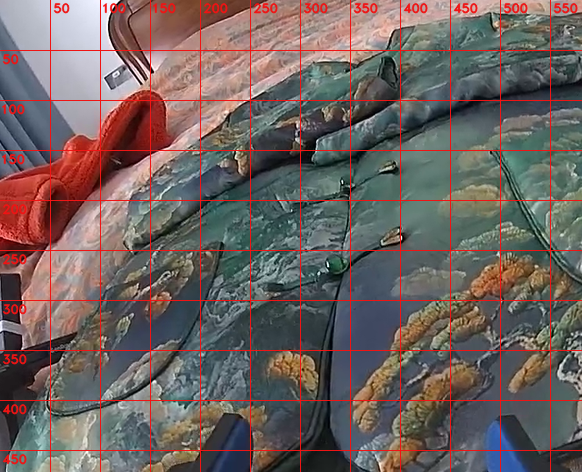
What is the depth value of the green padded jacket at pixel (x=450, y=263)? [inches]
7.9 inches

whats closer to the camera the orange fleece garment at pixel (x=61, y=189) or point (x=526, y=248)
point (x=526, y=248)

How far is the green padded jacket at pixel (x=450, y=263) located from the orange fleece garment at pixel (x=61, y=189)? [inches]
31.5 inches

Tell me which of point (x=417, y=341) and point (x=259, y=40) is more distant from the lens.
point (x=259, y=40)

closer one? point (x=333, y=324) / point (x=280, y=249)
point (x=333, y=324)

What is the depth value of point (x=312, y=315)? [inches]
8.4 inches

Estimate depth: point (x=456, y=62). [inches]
15.9 inches

